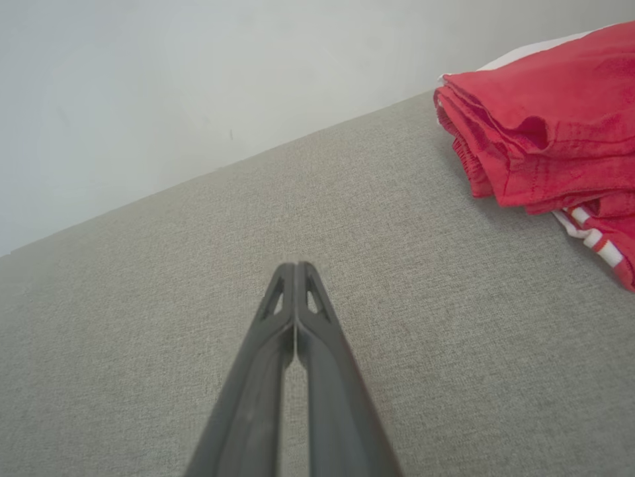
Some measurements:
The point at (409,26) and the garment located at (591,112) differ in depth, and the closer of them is the garment located at (591,112).
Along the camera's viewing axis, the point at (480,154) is 7.8 inches out.
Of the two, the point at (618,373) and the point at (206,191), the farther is the point at (206,191).
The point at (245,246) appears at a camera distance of 10.6 inches.
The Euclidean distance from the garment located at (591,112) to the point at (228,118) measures 21.3 inches.
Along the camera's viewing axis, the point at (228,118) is 23.6 inches out.
